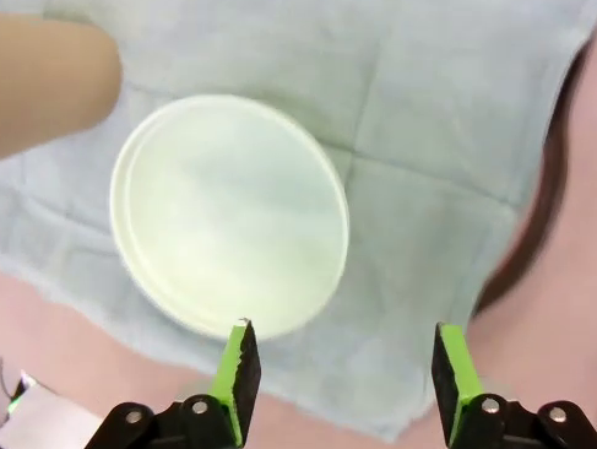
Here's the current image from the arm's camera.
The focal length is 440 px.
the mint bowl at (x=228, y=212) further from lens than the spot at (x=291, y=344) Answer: no
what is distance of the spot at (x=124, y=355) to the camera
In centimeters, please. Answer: Estimated at 31.6 cm.
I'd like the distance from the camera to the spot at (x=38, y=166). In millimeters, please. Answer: Roughly 274 mm from the viewpoint.
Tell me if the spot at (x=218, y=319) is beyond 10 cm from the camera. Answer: yes
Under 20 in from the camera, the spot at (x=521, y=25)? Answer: yes
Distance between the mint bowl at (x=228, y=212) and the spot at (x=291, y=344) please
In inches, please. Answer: Roughly 3.5 in in a straight line.
